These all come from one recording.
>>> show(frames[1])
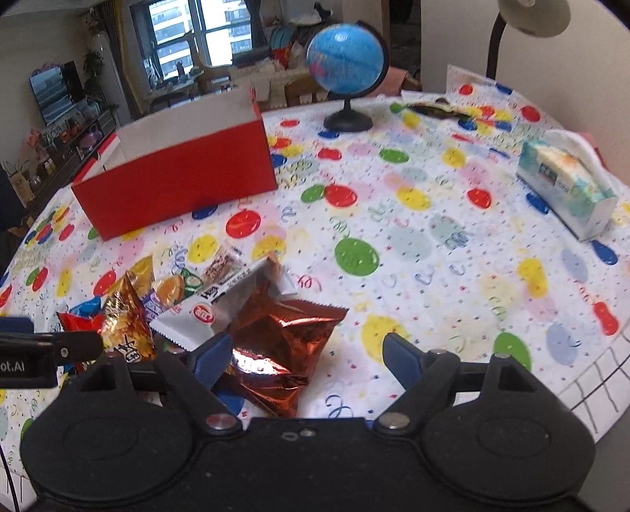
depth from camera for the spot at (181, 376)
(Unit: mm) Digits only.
75
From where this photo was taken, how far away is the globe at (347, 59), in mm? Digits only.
381
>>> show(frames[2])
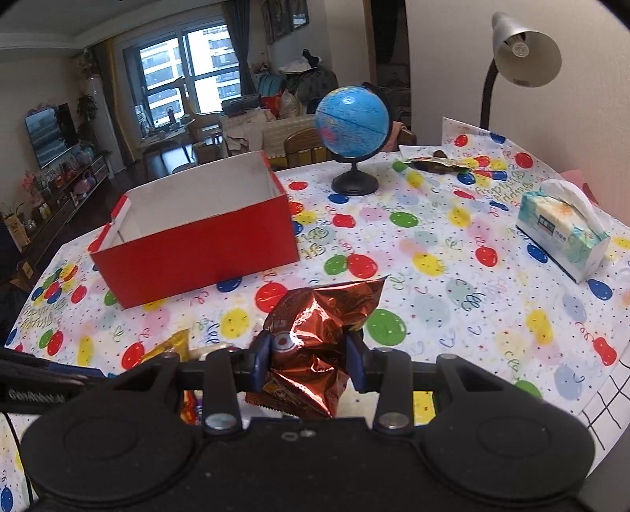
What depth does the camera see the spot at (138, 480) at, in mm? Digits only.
34
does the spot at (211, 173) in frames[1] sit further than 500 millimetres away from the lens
no
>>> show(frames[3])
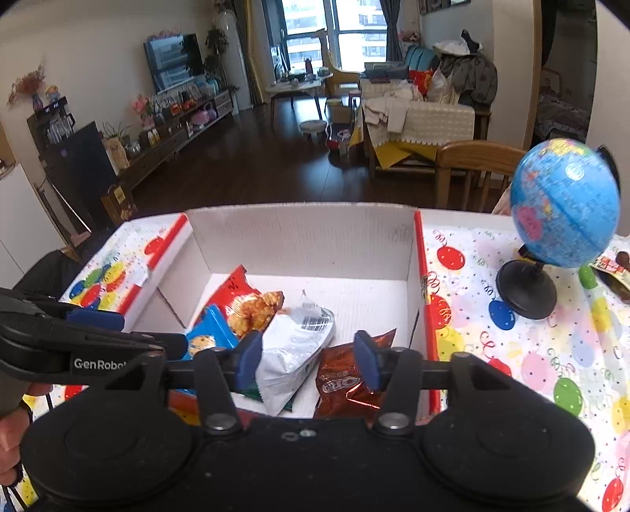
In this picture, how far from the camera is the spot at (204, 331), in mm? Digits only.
259
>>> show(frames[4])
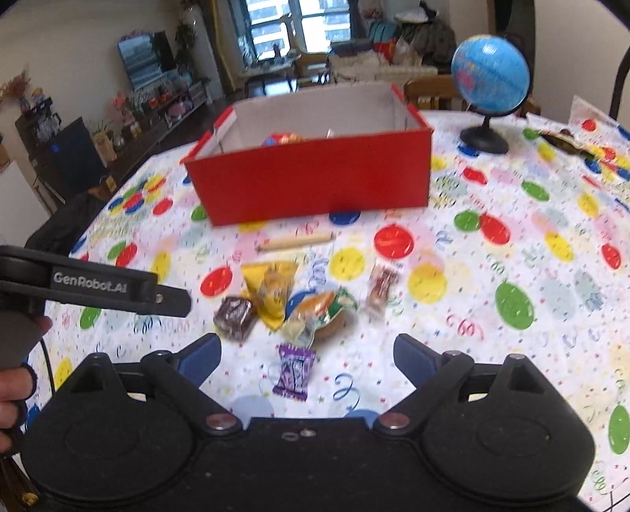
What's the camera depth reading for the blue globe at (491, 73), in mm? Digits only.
296
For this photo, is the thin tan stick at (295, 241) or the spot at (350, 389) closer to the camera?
spot at (350, 389)
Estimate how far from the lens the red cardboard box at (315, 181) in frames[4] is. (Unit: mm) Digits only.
316
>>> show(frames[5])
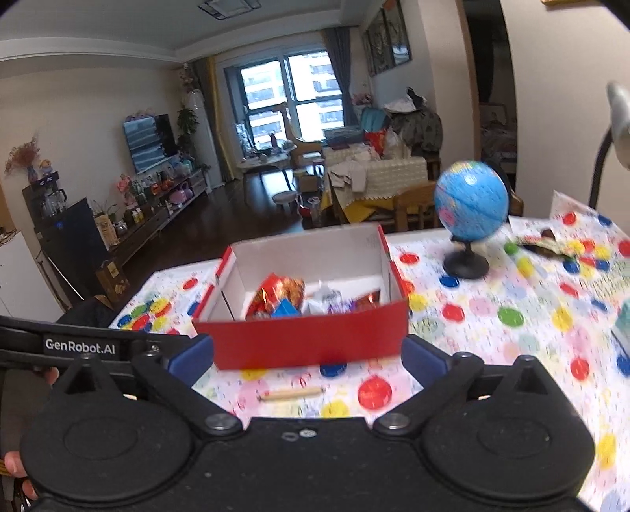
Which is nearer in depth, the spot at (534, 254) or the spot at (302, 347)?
spot at (302, 347)
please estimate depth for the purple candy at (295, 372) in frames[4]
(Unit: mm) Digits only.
215
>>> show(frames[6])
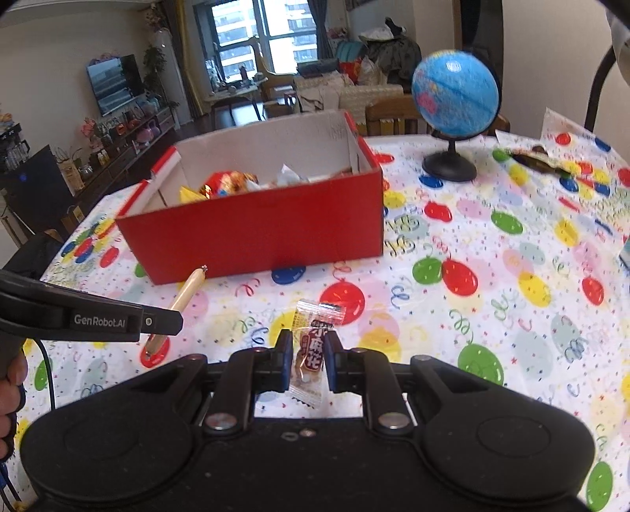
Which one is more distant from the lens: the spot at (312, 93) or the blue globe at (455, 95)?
spot at (312, 93)
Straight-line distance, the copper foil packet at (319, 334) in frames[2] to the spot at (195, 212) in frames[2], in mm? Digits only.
477
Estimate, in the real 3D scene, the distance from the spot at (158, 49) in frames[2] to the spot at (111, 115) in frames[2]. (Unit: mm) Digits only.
1314
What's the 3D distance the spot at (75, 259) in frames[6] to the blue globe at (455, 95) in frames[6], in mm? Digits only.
673
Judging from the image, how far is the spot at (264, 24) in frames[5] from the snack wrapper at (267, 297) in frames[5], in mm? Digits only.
4627
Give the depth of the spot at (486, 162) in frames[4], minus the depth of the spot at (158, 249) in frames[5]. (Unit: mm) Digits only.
-2464
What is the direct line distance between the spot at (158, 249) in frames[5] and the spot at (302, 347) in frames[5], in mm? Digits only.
2965
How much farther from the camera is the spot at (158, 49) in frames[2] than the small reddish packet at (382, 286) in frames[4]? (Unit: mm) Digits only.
3014
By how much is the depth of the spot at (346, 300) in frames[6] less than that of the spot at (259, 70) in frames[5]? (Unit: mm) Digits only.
3792
